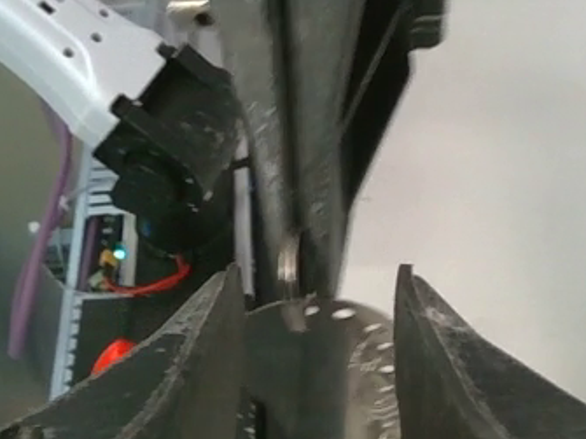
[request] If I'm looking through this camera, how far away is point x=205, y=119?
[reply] Measured from the camera, point x=205, y=119 is 43.3 cm away.
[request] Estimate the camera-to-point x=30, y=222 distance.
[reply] Measured from the camera, point x=30, y=222 is 56.2 cm away.
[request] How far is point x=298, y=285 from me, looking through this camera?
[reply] Point x=298, y=285 sits 16.8 cm from the camera.
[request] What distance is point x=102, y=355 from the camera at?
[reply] Point x=102, y=355 sits 49.6 cm from the camera.
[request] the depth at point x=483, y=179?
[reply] The estimated depth of point x=483, y=179 from the camera is 56.5 cm.
